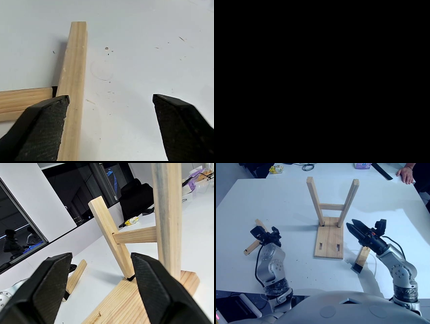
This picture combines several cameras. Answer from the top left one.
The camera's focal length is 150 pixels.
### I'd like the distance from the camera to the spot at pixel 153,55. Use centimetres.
24.3 centimeters.

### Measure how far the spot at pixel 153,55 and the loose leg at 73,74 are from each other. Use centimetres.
14.8 centimeters.

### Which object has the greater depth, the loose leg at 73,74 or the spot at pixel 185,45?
The spot at pixel 185,45.

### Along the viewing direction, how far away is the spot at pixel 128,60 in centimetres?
22.2 centimeters.

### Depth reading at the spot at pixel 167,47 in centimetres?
26.6 centimeters.

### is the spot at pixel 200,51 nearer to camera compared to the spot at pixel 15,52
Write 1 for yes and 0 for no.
0

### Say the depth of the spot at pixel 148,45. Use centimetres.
26.0 centimeters.

